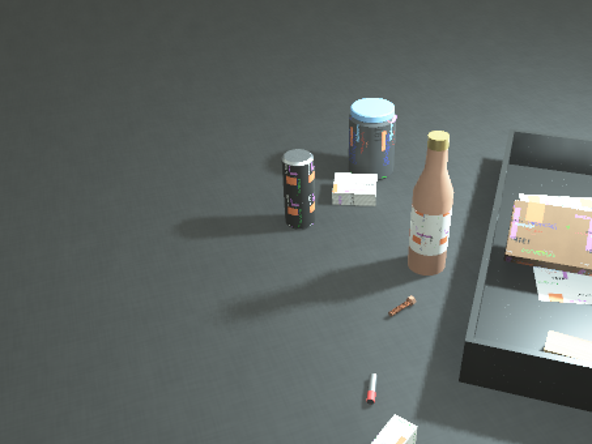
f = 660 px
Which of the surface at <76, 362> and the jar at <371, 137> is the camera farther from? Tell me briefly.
The jar at <371, 137> is further.

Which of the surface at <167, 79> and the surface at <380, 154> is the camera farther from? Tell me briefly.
The surface at <167, 79> is further.

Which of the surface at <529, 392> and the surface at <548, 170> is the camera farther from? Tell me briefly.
The surface at <548, 170> is further.

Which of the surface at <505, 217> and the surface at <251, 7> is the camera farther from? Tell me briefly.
The surface at <251, 7> is further.

